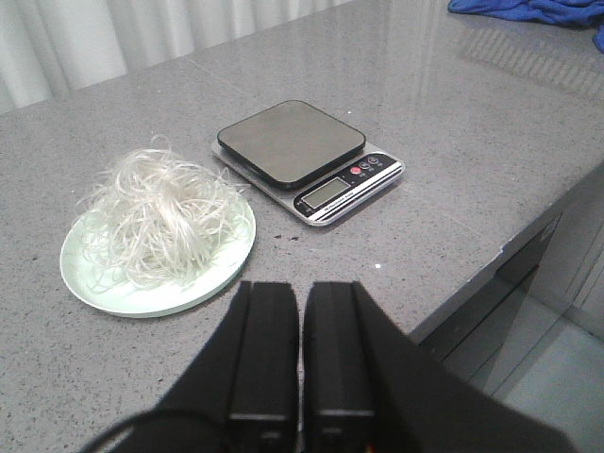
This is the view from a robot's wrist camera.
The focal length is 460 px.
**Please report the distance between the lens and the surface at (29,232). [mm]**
489 mm.

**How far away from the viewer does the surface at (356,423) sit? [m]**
It's about 0.076 m away.

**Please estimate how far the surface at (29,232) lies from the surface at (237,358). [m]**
Close to 0.489 m.

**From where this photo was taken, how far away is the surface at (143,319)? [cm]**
Its depth is about 40.1 cm.

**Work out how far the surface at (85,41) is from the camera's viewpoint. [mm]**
721 mm from the camera.

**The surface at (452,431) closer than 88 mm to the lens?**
yes

